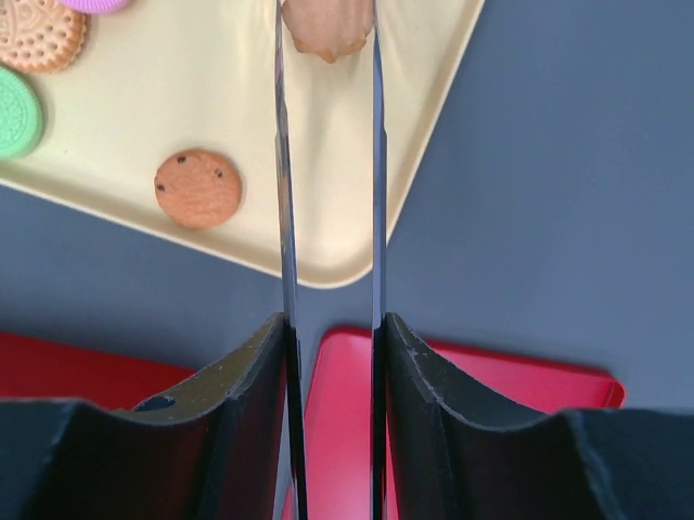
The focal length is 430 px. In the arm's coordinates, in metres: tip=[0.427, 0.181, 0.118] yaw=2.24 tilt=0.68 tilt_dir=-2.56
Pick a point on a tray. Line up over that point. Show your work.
Tray: at (171, 76)
Where the gripper would land: (326, 267)
Error right in the image ≈ -0.078 m
Error up in the image ≈ 0.098 m
Image right, in the arm's axes = (cos(yaw), sin(yaw)) = (cos(2.24), sin(2.24)) = (-0.620, 0.784)
Image up, in the arm's axes = (-sin(yaw), cos(yaw)) = (-0.784, -0.620)
Move = error right · image right + error up · image up = -0.078 · (-0.620, 0.784) + 0.098 · (-0.784, -0.620) = (-0.028, -0.122) m
Target = tip + move = (0.427, 0.181) + (-0.028, -0.122) = (0.399, 0.059) m
Length of the move = √((-0.028)² + (-0.122)²) = 0.125 m
Lined up before moving (within 0.02 m)? 0.125 ≥ 0.02, so no
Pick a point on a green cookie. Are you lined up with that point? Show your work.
Green cookie: at (20, 107)
Where the gripper would land: (326, 267)
Error right in the image ≈ -0.148 m
Error up in the image ≈ 0.081 m
Image right, in the arm's axes = (cos(yaw), sin(yaw)) = (cos(2.24), sin(2.24)) = (-0.620, 0.784)
Image up, in the arm's axes = (-sin(yaw), cos(yaw)) = (-0.784, -0.620)
Move = error right · image right + error up · image up = -0.148 · (-0.620, 0.784) + 0.081 · (-0.784, -0.620) = (0.028, -0.166) m
Target = tip + move = (0.427, 0.181) + (0.028, -0.166) = (0.455, 0.015) m
Length of the move = √(0.028² + (-0.166)²) = 0.168 m
Lined up (within 0.02 m)? 0.168 ≥ 0.02, so no
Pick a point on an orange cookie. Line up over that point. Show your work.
Orange cookie: at (196, 183)
Where the gripper would land: (326, 267)
Error right in the image ≈ -0.067 m
Error up in the image ≈ 0.046 m
Image right, in the arm's axes = (cos(yaw), sin(yaw)) = (cos(2.24), sin(2.24)) = (-0.620, 0.784)
Image up, in the arm's axes = (-sin(yaw), cos(yaw)) = (-0.784, -0.620)
Move = error right · image right + error up · image up = -0.067 · (-0.620, 0.784) + 0.046 · (-0.784, -0.620) = (0.005, -0.081) m
Target = tip + move = (0.427, 0.181) + (0.005, -0.081) = (0.432, 0.100) m
Length of the move = √(0.005² + (-0.081)²) = 0.081 m
Lined up before moving (within 0.02 m)? 0.081 ≥ 0.02, so no
